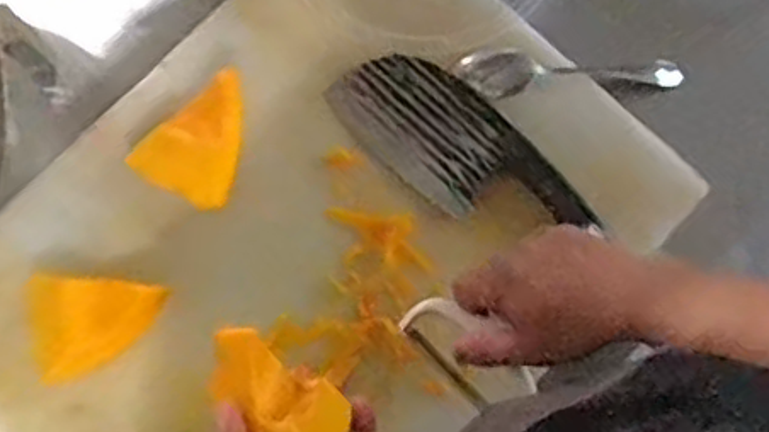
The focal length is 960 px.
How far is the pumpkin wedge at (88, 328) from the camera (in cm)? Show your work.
Edge pixels: (25, 296), (168, 296)
Real span ≈ 10.5 cm
Span in pixels = 168 − 25 = 143 px
Depth = focal length × real span / span in pixels = 960 × 10.5 / 143 = 70.5 cm
